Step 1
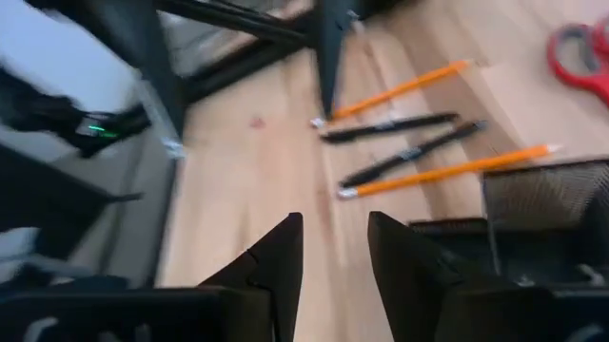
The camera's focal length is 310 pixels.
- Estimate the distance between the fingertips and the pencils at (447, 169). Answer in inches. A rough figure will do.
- 8 in
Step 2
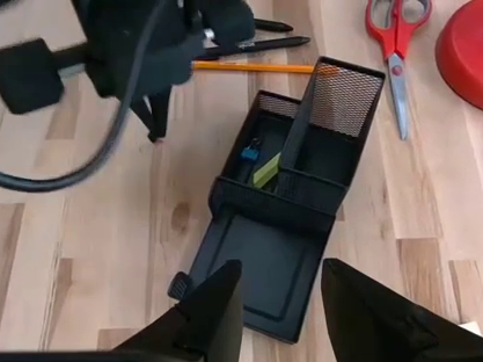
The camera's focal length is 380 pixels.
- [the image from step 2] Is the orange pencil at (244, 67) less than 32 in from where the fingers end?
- Yes
